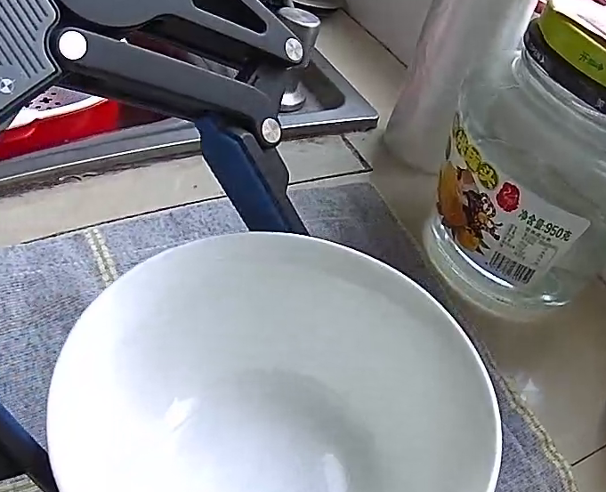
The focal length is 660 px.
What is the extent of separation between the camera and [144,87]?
0.157 metres

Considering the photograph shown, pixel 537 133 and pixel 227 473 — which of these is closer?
pixel 227 473

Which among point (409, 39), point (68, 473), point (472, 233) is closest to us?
point (68, 473)

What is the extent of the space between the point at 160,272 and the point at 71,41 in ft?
0.201

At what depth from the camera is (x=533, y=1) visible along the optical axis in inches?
12.73

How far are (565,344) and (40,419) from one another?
259mm

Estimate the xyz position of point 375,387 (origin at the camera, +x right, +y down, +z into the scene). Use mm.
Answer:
(19, 36, 165)

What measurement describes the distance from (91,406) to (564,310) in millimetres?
283

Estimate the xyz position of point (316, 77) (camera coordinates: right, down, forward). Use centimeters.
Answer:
(1.0, -11.7, 44.8)

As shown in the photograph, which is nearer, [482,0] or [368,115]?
[482,0]

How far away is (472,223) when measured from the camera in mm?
310

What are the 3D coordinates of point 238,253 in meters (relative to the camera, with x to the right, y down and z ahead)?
(-0.016, 0.002, 0.170)

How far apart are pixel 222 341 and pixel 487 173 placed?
16.8 cm

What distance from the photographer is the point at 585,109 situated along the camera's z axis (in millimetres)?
260

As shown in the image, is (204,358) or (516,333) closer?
(204,358)

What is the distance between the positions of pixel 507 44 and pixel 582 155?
0.103 m

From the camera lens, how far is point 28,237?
0.995 feet

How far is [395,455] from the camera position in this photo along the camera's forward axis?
153 millimetres

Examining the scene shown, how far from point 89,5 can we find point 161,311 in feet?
0.256

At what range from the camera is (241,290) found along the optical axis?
0.171 metres

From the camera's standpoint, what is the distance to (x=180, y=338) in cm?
16.4

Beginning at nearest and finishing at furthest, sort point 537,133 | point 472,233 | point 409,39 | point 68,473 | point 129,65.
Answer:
1. point 68,473
2. point 129,65
3. point 537,133
4. point 472,233
5. point 409,39

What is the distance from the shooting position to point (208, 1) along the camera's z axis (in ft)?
0.571
